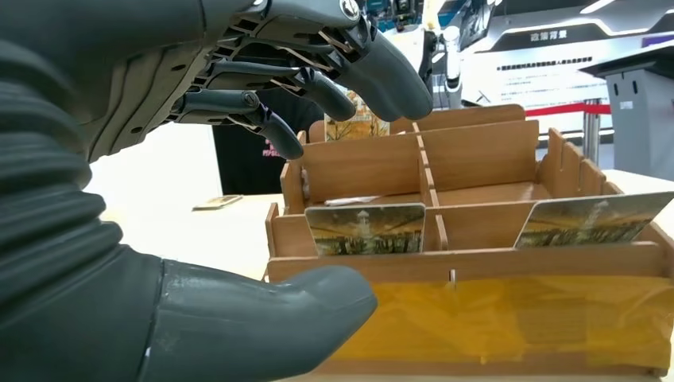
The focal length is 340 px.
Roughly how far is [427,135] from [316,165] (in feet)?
0.317

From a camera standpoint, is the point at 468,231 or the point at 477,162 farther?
the point at 477,162

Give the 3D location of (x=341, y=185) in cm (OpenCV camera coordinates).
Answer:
(0.2, -0.8, 30.0)

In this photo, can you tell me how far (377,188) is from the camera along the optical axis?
299mm

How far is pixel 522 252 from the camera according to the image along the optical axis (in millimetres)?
166

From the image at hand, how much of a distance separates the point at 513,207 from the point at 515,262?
4.1cm

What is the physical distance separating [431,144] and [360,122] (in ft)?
0.205

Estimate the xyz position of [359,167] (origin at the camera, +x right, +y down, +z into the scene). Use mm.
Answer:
(18, -23, 295)

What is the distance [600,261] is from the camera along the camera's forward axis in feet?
0.534

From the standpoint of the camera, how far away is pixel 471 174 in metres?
0.295

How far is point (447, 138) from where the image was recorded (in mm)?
287

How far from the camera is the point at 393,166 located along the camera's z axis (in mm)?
293

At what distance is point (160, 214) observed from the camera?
599mm

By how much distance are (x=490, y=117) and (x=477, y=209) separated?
0.448 ft

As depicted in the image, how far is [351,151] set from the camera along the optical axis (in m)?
0.291

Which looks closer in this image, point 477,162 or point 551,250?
point 551,250

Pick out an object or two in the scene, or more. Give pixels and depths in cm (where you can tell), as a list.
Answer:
- white sign (556, 67)
- wooden box (476, 239): 20.1 cm

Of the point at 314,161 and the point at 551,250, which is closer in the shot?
the point at 551,250
